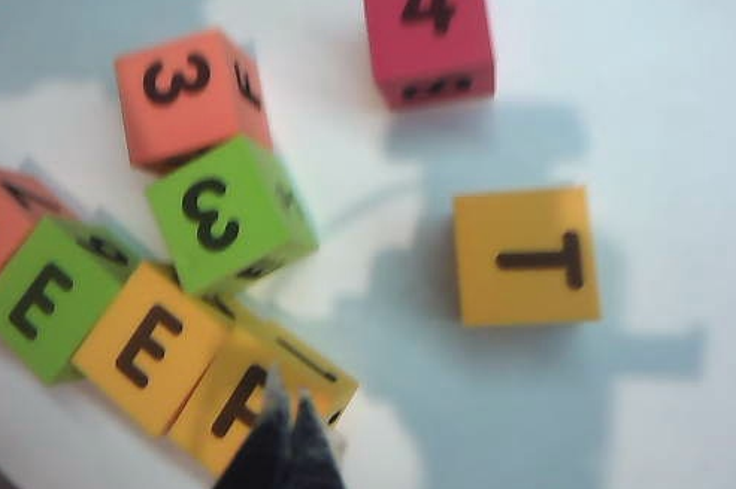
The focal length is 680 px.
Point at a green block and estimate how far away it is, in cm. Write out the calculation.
Pixel: (67, 272)
Opposite edges: (16, 354), (110, 232)
Span in pixels = √((110 - 16)² + (354 - 232)²) = 154 px
Physical span ≈ 6.8 cm
Distance = focal length × physical span / span in pixels = 680 × 6.8 / 154 = 30.0 cm
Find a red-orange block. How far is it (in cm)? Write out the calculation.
Pixel: (190, 90)
Opposite edges: (123, 113), (260, 84)
Span in pixels = √((260 - 123)² + (113 - 84)²) = 140 px
Physical span ≈ 6.7 cm
Distance = focal length × physical span / span in pixels = 680 × 6.7 / 140 = 32.5 cm
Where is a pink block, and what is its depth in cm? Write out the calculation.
Pixel: (426, 14)
Opposite edges: (369, 38), (487, 20)
Span in pixels = √((487 - 369)² + (38 - 20)²) = 119 px
Physical span ≈ 4.9 cm
Distance = focal length × physical span / span in pixels = 680 × 4.9 / 119 = 28.0 cm
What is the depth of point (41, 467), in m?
0.329
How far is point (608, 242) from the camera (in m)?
0.300
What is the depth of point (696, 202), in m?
0.296
